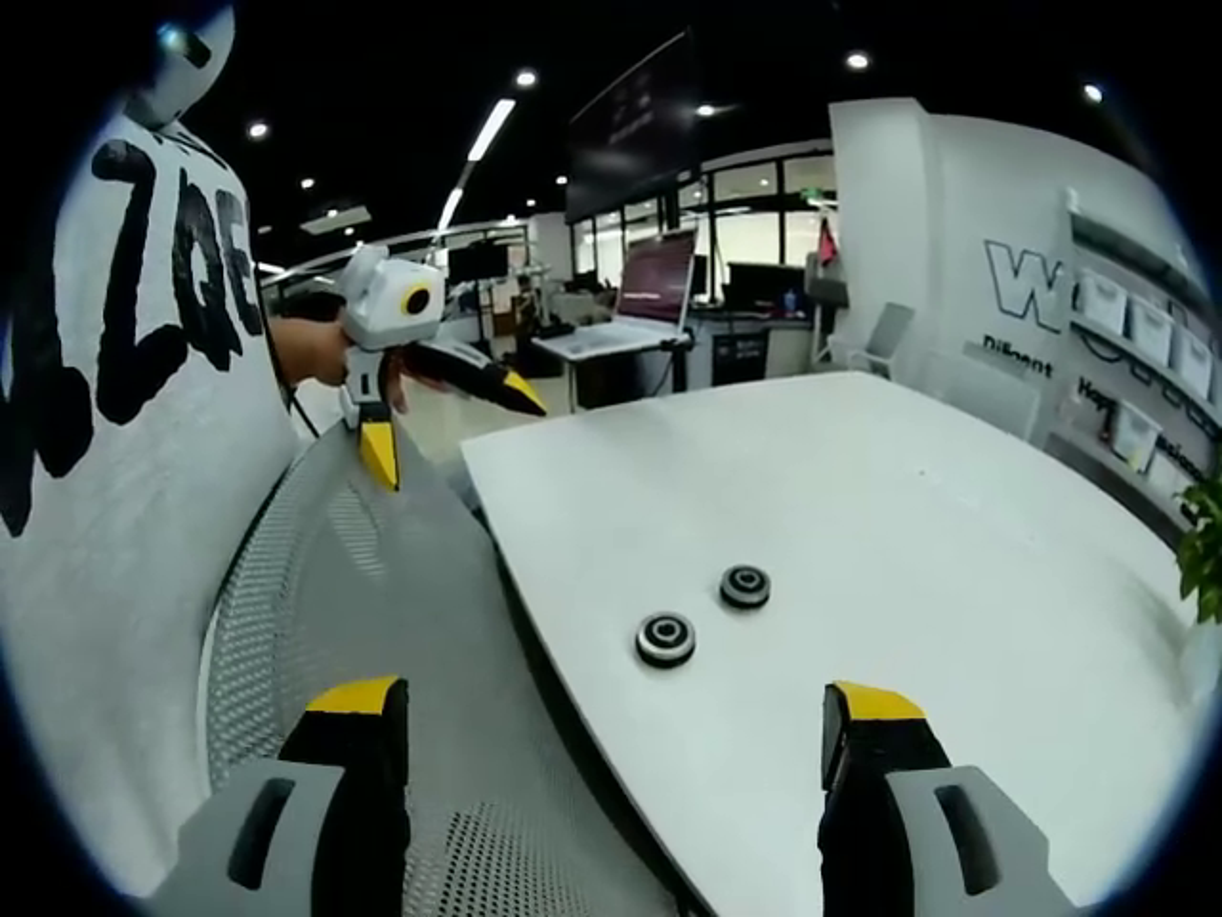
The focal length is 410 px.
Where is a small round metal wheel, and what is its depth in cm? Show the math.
Pixel: (663, 635)
Edges: (636, 640), (694, 640)
Span in the image = 694 − 636 = 58 px
Actual span ≈ 4.0 cm
Distance = focal length × actual span / span in the image = 410 × 4.0 / 58 = 28.3 cm
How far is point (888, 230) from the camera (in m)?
1.435
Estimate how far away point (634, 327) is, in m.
0.885
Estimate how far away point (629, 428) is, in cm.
62.8
